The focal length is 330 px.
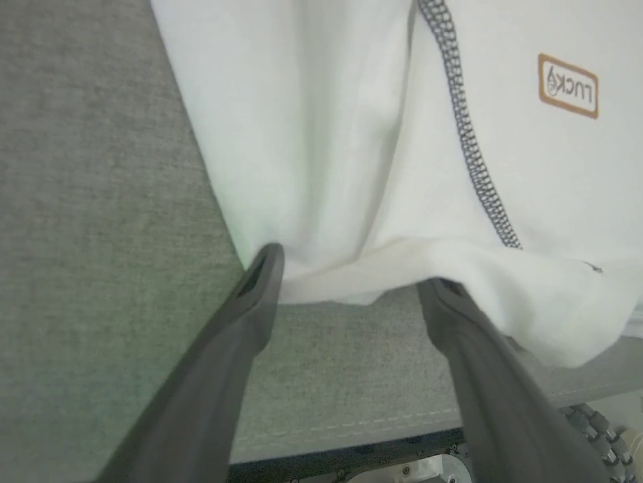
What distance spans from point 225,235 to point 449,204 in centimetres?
8.2

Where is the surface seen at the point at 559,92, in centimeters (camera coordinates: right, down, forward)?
(10.8, -6.8, 14.0)

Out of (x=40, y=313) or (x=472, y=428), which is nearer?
(x=472, y=428)

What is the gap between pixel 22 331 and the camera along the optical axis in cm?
9.0

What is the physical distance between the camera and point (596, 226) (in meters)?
0.15

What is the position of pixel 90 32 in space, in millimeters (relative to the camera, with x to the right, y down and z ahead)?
(-65, -58, 89)

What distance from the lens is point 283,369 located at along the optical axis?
12.0 centimetres

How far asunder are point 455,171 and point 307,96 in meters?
0.06

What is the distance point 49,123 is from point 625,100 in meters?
0.24

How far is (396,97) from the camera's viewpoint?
0.12 m

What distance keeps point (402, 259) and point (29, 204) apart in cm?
10.7

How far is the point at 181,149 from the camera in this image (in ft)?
0.33

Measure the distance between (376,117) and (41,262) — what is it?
110mm

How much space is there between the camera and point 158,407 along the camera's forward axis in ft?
0.20

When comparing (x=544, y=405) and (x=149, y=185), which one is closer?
(x=544, y=405)

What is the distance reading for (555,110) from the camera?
0.14 m

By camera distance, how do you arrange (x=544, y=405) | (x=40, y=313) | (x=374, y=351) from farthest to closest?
(x=374, y=351) → (x=40, y=313) → (x=544, y=405)

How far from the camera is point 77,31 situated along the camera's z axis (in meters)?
0.09

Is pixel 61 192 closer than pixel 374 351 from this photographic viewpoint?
Yes

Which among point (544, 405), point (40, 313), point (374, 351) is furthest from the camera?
point (374, 351)

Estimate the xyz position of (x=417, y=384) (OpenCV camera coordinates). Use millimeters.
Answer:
(41, 61, 139)

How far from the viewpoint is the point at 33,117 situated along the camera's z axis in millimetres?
87

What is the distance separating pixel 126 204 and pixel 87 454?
7.4 cm
